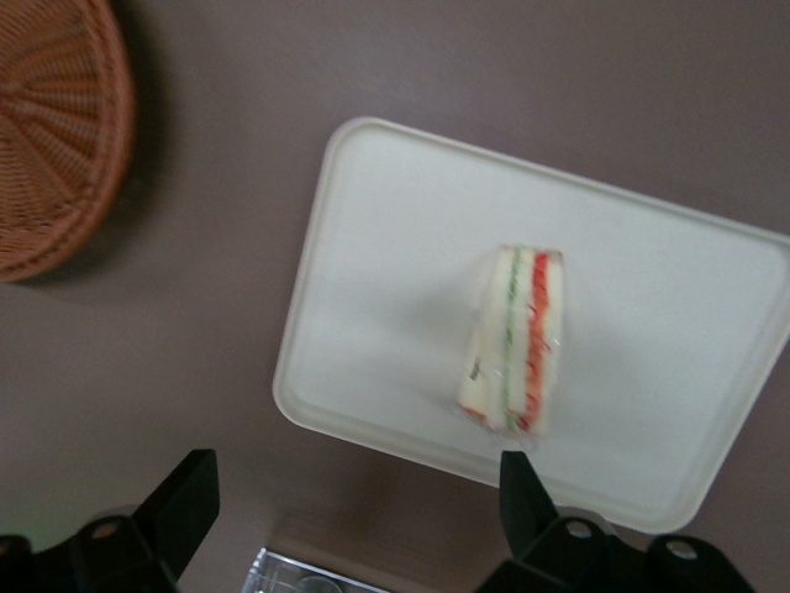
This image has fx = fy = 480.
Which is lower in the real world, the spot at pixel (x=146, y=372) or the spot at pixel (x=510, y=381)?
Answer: The spot at pixel (x=146, y=372).
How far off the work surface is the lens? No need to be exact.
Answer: 0.38 meters.
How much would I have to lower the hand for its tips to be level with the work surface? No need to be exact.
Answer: 0.24 meters.
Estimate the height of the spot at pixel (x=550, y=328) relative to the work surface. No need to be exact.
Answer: 0.04 meters.
